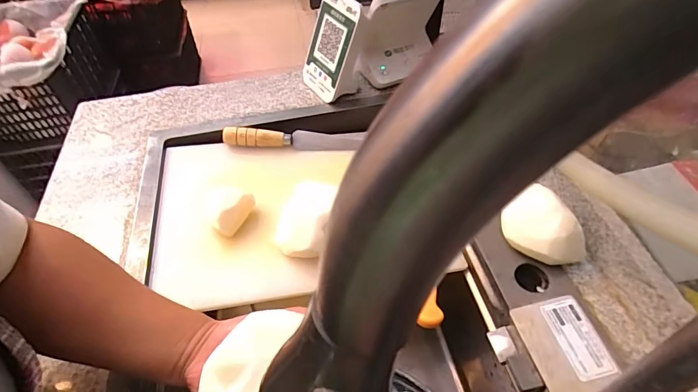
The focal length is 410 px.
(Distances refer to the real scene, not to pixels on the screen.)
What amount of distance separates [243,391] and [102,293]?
14.3cm

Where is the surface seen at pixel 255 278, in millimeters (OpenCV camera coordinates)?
(-107, 95, 467)

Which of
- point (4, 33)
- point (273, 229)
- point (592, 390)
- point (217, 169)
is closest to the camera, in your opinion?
point (592, 390)

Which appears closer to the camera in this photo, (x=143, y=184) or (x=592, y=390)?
(x=592, y=390)

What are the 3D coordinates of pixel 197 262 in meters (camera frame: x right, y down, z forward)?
(-0.176, 0.077, 0.476)

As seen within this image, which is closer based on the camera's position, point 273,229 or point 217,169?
point 273,229

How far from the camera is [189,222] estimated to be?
502 millimetres

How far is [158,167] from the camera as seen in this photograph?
57.2cm

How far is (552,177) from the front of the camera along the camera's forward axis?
0.48m

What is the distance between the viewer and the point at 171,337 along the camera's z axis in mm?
348

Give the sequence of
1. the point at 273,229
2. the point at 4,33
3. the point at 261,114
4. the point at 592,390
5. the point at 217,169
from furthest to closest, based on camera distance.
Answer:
1. the point at 4,33
2. the point at 261,114
3. the point at 217,169
4. the point at 273,229
5. the point at 592,390

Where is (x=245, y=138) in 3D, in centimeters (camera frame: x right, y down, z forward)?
(-15.1, -8.3, 59.7)

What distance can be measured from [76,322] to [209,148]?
321 millimetres

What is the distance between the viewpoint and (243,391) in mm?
306

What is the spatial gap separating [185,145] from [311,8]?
1898mm

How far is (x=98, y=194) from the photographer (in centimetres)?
53.8

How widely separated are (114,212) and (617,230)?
1.877 ft

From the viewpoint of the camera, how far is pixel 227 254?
1.601 feet

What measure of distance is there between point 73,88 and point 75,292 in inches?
48.08

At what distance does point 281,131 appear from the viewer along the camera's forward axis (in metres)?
0.61

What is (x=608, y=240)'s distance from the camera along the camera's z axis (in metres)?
0.41

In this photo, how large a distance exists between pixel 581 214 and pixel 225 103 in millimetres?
522

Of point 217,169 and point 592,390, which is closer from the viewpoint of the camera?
point 592,390
